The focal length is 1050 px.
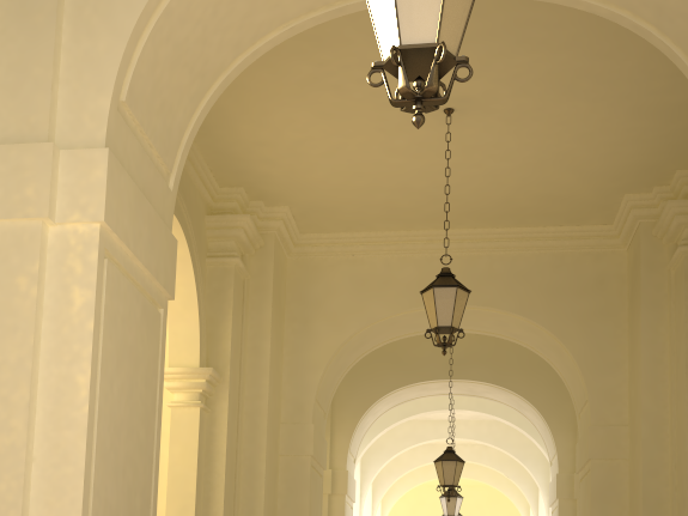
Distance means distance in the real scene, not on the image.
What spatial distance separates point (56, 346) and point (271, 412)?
7.82 meters

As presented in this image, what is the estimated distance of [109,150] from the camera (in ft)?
19.6

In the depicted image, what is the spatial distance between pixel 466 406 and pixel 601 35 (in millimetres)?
14573

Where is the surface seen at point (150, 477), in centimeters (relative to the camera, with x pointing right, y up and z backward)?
(-124, -139, -657)

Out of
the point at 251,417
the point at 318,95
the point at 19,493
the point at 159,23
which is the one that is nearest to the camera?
the point at 19,493

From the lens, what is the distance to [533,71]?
34.6 ft

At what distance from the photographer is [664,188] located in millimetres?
13015

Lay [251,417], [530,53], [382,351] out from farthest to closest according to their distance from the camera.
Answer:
[382,351] > [251,417] > [530,53]

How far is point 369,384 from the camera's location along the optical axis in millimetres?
18643

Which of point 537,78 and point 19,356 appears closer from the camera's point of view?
point 19,356

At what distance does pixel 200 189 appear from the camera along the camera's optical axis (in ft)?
41.5

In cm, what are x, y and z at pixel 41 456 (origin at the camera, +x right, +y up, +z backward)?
(-162, -104, -545)

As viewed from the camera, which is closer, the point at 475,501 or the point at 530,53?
the point at 530,53

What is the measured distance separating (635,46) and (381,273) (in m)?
5.28

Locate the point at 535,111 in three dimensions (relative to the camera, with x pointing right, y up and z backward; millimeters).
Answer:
(1907, 1415, -11308)

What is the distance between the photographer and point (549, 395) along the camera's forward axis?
18247mm

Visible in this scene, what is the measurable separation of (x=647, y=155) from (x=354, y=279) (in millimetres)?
4137

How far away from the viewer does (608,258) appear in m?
14.3

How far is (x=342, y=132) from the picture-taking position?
1176 cm

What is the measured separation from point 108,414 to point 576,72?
641cm

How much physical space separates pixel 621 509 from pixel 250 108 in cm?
673

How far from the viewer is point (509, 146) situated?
1207 cm

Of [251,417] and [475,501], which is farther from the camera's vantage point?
[475,501]
